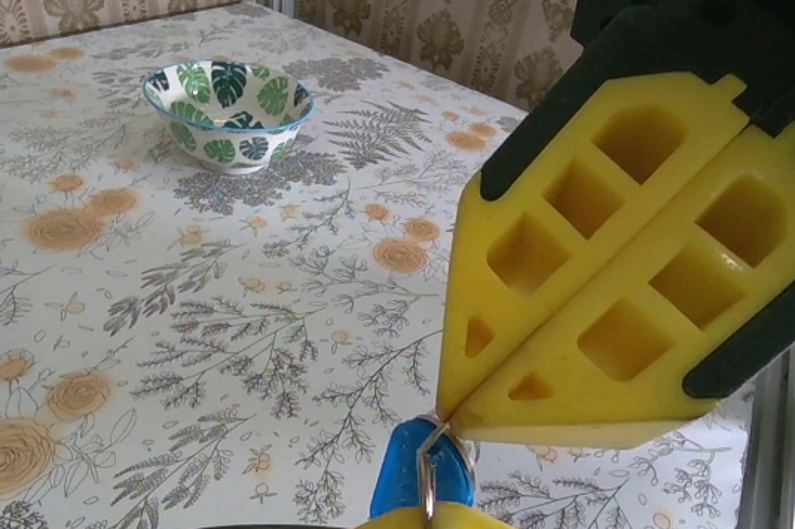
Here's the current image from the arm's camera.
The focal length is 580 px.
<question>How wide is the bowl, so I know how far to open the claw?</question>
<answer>4.2 inches</answer>
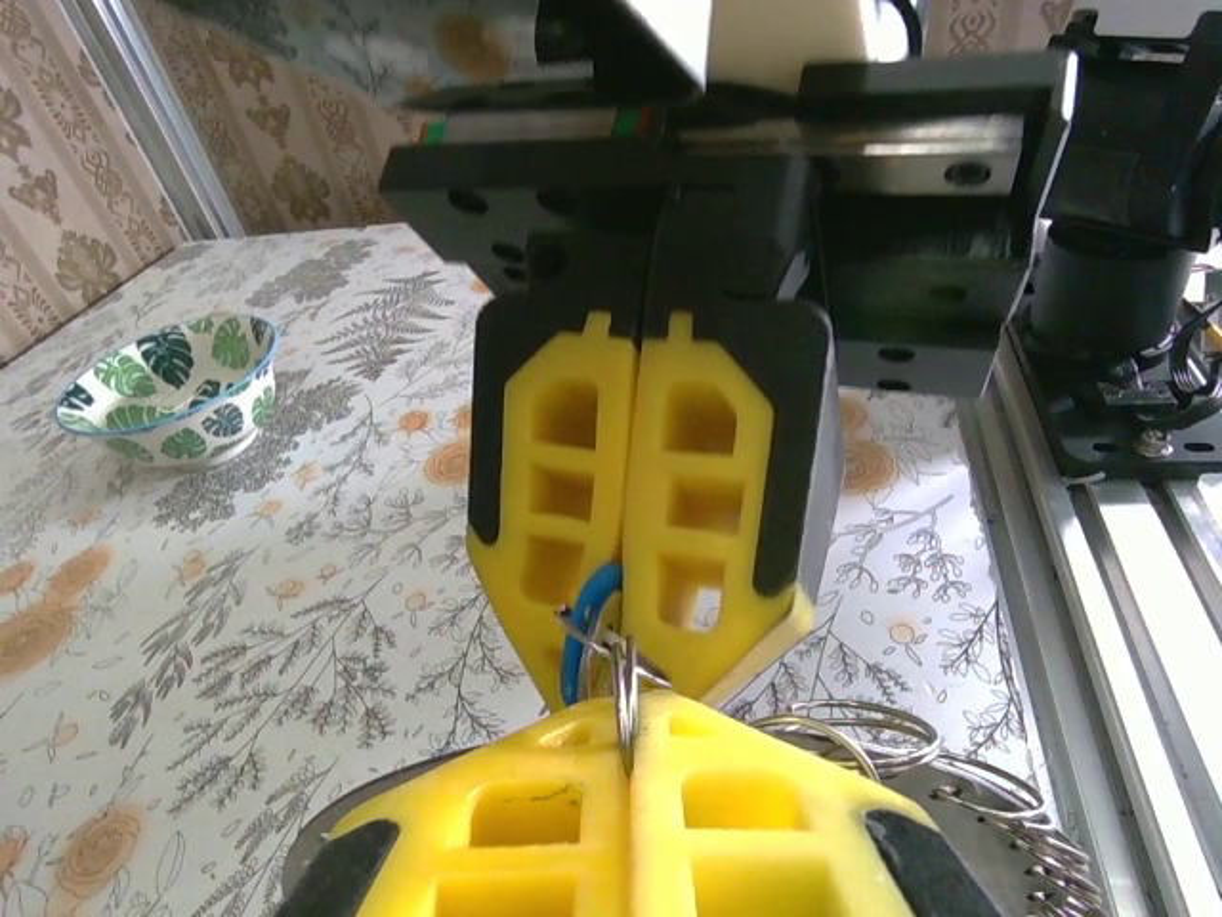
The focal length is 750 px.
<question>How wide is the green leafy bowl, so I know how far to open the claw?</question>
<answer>4.7 inches</answer>
